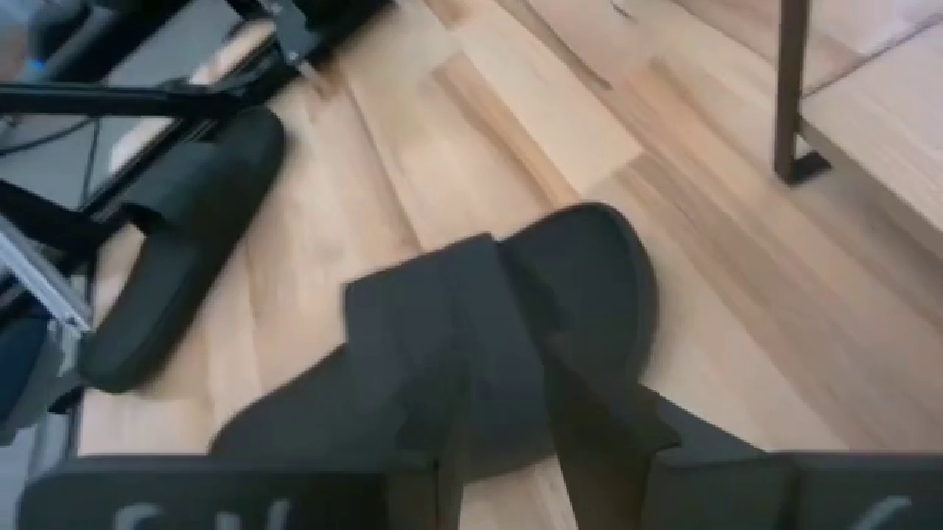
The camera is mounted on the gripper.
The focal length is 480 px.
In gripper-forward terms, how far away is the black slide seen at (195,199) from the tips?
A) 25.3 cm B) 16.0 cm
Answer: A) 25.3 cm
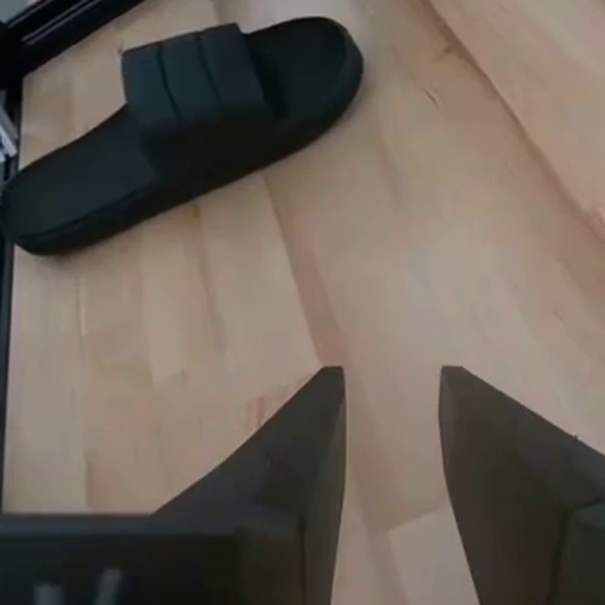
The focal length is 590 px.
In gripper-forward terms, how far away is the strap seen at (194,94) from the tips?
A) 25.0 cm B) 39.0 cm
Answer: A) 25.0 cm
